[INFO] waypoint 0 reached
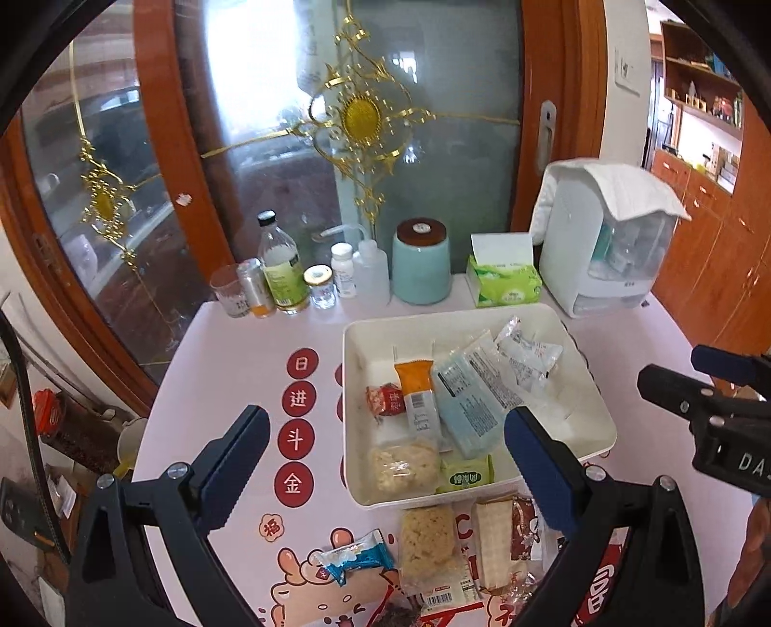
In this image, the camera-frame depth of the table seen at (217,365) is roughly 477 mm.
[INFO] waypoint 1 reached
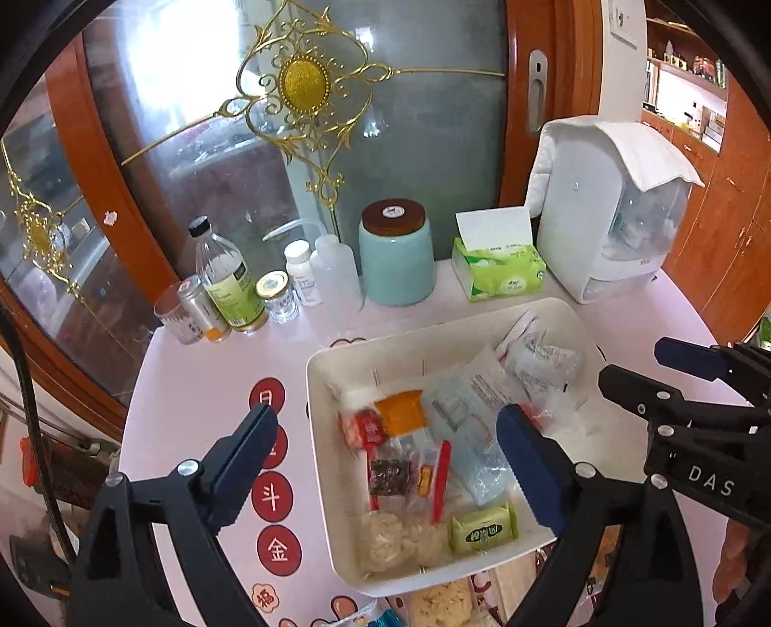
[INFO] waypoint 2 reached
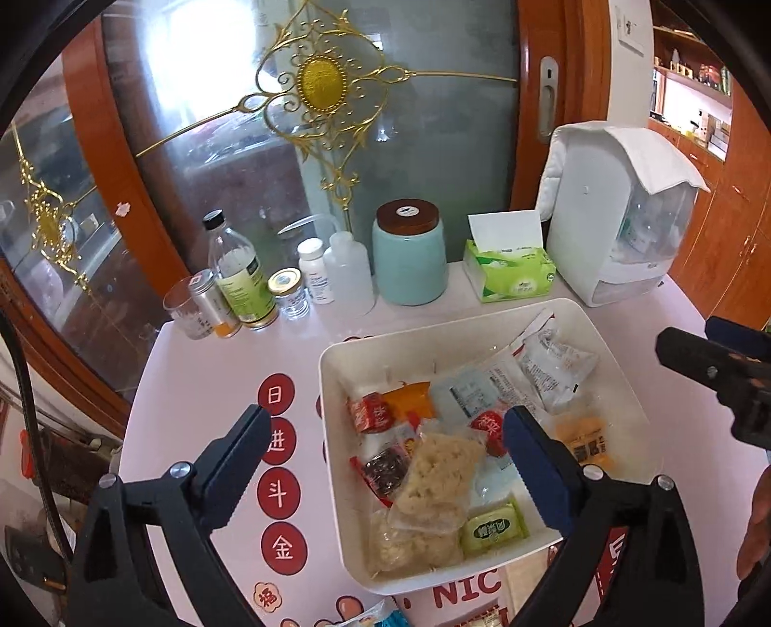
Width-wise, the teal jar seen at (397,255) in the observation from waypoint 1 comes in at 100 mm.
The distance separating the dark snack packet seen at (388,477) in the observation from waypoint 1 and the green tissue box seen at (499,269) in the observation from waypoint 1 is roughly 310 mm.
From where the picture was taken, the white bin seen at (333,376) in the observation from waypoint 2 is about 315 mm away.
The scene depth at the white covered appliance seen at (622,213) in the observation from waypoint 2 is 266 mm.
